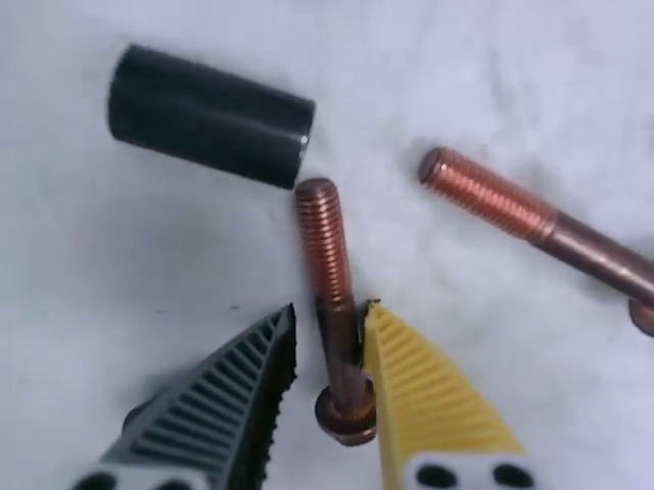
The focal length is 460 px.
Camera-to-pixel [563, 355] range, in mm? Tell me briefly.
Depth: 132 millimeters.
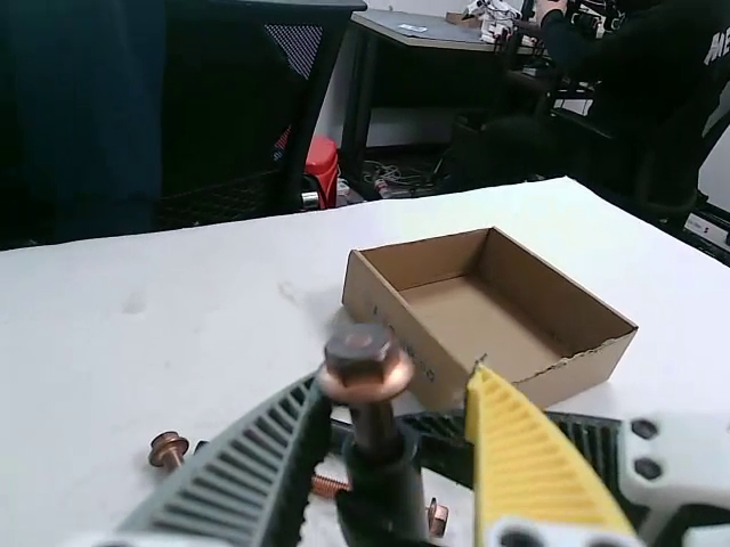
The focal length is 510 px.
Camera-to-pixel [655, 185] range, in mm? Tell me briefly.
Depth: 1750 millimeters.
